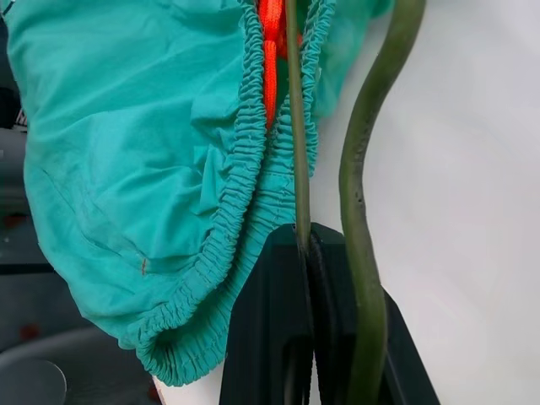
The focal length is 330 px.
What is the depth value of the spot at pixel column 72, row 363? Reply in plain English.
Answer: The spot at pixel column 72, row 363 lies at roughly 30 cm from the camera.
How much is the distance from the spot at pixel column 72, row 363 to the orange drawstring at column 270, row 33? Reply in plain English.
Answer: Between the spot at pixel column 72, row 363 and the orange drawstring at column 270, row 33, the distance is 33 cm.
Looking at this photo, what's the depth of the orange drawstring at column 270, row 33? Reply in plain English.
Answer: The camera sees the orange drawstring at column 270, row 33 at a depth of 11 cm.
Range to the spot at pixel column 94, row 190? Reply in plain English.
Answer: The distance from the camera to the spot at pixel column 94, row 190 is 13 cm.
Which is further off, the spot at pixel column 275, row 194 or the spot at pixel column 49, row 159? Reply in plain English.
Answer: Of the spot at pixel column 275, row 194 and the spot at pixel column 49, row 159, the one farther from the camera is the spot at pixel column 49, row 159.
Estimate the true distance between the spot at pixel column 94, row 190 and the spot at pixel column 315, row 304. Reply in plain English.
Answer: The real-world distance between the spot at pixel column 94, row 190 and the spot at pixel column 315, row 304 is approximately 10 cm.
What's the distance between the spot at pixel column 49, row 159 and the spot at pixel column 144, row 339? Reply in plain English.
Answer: Measured in 3D, the distance from the spot at pixel column 49, row 159 to the spot at pixel column 144, row 339 is 11 cm.
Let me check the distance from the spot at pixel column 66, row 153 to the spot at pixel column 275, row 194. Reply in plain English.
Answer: The 3D distance between the spot at pixel column 66, row 153 and the spot at pixel column 275, row 194 comes to 11 cm.
